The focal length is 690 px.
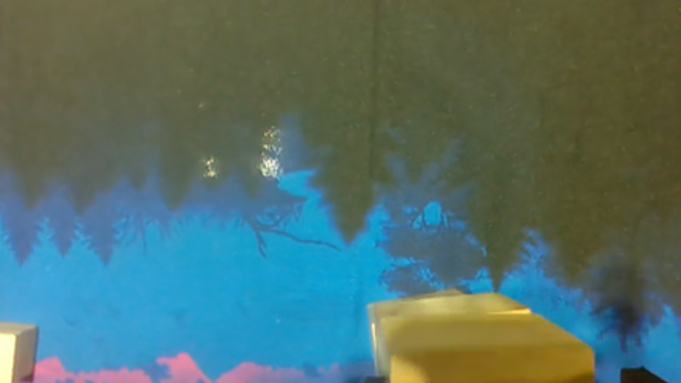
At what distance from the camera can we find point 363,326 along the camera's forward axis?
1.414 ft

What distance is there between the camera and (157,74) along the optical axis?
0.434 meters

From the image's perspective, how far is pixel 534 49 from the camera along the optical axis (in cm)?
44.0

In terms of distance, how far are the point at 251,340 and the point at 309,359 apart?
0.124 feet

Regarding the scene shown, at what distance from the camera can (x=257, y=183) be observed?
17.05 inches

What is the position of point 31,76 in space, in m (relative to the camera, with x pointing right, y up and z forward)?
(-0.183, 0.068, 0.431)

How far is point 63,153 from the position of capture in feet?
1.412

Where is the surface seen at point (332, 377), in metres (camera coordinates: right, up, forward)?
(-0.005, -0.116, 0.429)

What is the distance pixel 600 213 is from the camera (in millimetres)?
437

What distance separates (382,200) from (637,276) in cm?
17.2

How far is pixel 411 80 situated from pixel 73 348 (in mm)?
262

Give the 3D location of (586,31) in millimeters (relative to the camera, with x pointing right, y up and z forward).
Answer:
(157, 102, 441)

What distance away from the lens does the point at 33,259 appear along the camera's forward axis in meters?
0.428

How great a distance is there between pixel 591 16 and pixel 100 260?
341 mm

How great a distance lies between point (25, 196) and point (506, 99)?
299mm

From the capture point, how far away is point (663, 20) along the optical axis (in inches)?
17.41

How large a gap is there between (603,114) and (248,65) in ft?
0.742

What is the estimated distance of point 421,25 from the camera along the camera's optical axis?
1.439ft
